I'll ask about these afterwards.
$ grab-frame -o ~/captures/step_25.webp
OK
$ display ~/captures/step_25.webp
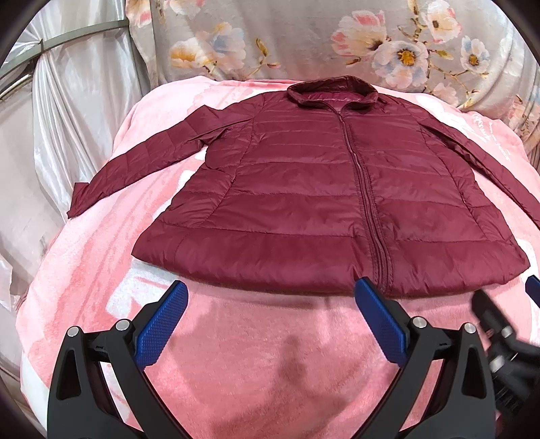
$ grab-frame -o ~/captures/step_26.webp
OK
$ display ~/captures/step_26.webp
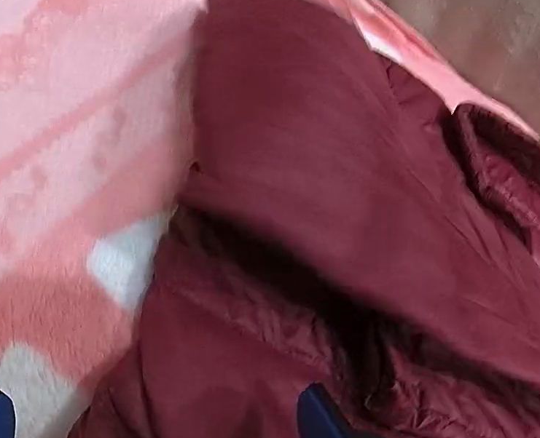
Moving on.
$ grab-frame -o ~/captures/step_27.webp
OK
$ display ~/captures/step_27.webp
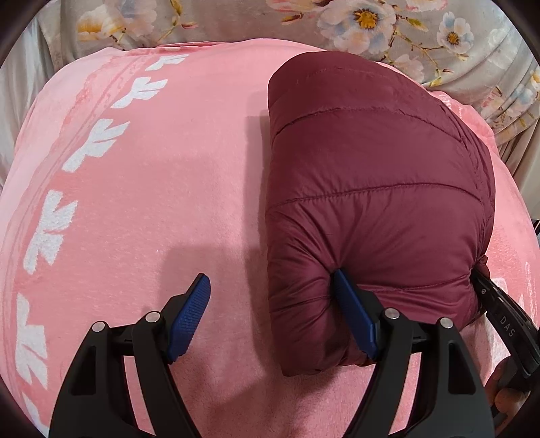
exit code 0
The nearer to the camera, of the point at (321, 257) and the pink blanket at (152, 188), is the point at (321, 257).
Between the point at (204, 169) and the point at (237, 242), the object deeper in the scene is the point at (204, 169).
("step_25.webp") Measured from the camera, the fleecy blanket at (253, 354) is 0.15 metres away.
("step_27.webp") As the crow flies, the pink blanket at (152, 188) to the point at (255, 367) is 0.18 metres.
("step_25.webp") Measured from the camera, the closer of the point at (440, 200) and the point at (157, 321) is the point at (157, 321).
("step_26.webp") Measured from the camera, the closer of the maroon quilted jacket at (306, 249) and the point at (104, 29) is the maroon quilted jacket at (306, 249).
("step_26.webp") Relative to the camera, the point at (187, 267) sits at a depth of 0.16 metres.
